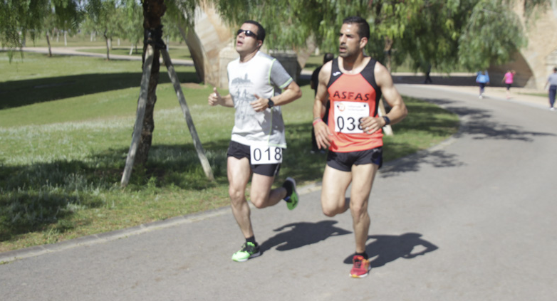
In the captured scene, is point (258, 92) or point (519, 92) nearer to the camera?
point (258, 92)

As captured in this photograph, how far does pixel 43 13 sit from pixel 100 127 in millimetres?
8703

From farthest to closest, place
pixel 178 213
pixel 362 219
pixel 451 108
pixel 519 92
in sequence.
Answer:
pixel 519 92 → pixel 451 108 → pixel 178 213 → pixel 362 219

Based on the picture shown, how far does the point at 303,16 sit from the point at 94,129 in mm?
5776

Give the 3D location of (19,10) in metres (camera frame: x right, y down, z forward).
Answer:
(-2.75, -1.49, 6.43)

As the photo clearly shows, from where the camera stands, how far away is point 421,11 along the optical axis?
45.0 feet

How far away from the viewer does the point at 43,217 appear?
640cm

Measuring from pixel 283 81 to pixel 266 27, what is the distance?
731 cm

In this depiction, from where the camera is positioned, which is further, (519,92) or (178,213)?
(519,92)

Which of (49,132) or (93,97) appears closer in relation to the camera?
(49,132)

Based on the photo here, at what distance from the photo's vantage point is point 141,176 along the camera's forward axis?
8.11 meters

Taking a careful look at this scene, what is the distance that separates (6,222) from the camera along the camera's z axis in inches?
243

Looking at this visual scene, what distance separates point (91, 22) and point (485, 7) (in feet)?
32.4

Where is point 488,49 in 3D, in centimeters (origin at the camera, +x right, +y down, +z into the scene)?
(485, -233, 1350)

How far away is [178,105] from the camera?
21.8 meters

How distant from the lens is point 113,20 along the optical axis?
325 inches

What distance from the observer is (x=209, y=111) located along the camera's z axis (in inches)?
788

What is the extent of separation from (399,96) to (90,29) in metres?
3.98

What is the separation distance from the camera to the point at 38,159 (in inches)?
383

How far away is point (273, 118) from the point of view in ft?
16.6

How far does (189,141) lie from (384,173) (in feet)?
15.4

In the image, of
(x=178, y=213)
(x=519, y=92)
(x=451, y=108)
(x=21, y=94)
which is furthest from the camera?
(x=519, y=92)

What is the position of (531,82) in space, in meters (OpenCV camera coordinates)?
(16.06, -4.35, 37.13)
